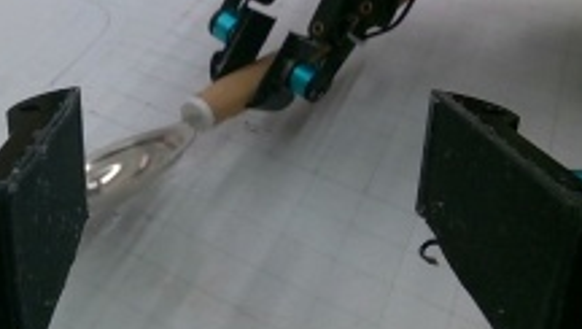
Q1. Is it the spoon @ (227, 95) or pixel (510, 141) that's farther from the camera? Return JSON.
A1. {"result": "spoon @ (227, 95)"}

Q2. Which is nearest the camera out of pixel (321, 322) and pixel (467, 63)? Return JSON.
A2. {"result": "pixel (321, 322)"}

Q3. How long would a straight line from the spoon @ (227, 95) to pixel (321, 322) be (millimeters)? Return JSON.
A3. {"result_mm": 100}

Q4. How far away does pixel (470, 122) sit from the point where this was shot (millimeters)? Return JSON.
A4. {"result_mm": 97}

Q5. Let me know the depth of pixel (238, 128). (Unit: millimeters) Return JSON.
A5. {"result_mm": 297}

